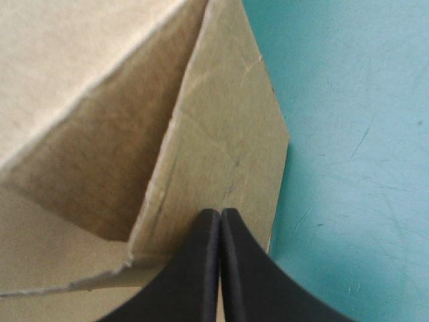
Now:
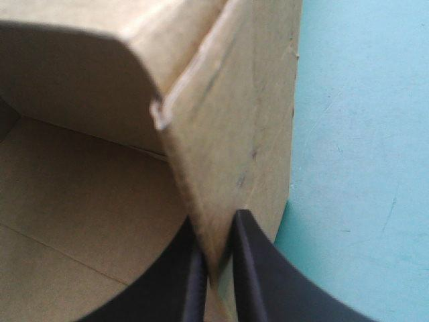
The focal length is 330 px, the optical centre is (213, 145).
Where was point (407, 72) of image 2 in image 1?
[407, 0]
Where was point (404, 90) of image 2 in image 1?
[399, 21]
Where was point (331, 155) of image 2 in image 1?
[320, 88]
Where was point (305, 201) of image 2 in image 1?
[293, 130]
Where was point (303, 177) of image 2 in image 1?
[294, 109]
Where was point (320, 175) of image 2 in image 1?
[308, 107]
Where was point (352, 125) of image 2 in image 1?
[344, 59]
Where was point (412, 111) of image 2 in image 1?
[402, 44]
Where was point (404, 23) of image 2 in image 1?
out of view
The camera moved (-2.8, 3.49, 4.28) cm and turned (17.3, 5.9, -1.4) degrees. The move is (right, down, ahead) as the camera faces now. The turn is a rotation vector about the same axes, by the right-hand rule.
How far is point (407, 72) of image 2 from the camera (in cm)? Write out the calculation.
In image 1: (407, 0)
Lens distortion: small
Without the rotation = (407, 0) rotated by (-17.3, -5.9, 1.4) degrees = (353, 116)
Disparity in x = 353 - 407 = -54 px
Pixels from centre = 353 - 213 = 140 px
Depth = (focal length * move right - pixels from centre * move ahead) / disparity = (330 * (-2.8) - 140 * 4.28) / (-54) = (-924 - 599.2) / (-54) = -1523.2 / (-54) = 28.2 cm
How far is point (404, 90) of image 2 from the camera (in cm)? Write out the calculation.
In image 1: (399, 21)
Lens distortion: small
Without the rotation = (399, 21) rotated by (-17.3, -5.9, 1.4) degrees = (349, 133)
Disparity in x = 349 - 404 = -55 px
Pixels from centre = 349 - 213 = 136 px
Depth = (focal length * move right - pixels from centre * move ahead) / disparity = (330 * (-2.8) - 136 * 4.28) / (-55) = (-924 - 582.08) / (-55) = -1506.08 / (-55) = 27.4 cm
